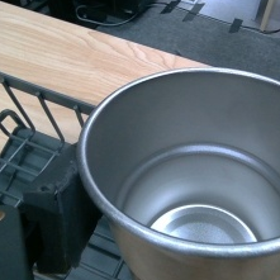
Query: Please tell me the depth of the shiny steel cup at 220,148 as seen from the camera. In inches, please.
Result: Roughly 4.4 in.
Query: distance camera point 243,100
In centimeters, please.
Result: Its depth is about 9.3 cm.
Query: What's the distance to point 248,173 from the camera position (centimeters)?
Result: Point 248,173 sits about 10.8 cm away.
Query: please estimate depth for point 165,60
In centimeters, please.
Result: That's 34.1 cm.
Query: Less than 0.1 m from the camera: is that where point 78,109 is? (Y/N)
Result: N.
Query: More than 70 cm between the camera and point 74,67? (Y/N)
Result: N.
